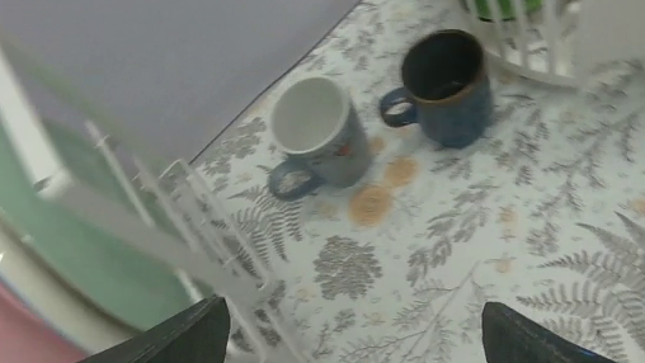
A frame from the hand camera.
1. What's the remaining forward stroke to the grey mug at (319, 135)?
I'd say 23.6 centimetres.
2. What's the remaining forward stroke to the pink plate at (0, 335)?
I'd say 4.6 centimetres.
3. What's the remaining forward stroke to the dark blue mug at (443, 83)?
I'd say 28.8 centimetres.
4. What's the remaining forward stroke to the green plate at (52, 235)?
I'd say 7.6 centimetres.
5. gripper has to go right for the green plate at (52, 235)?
No
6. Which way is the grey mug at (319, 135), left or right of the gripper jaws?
From what I can see, left.
